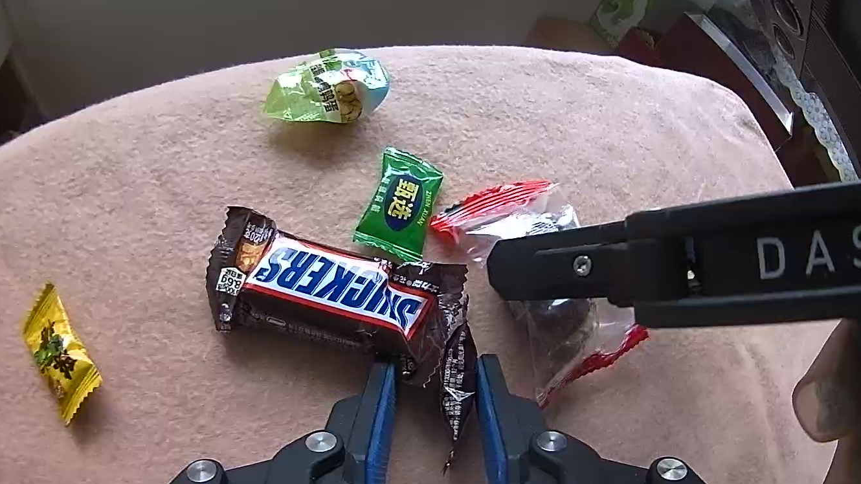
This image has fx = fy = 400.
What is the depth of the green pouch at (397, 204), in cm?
14.4
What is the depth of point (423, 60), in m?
0.18
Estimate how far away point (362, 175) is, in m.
0.15
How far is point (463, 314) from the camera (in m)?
0.12
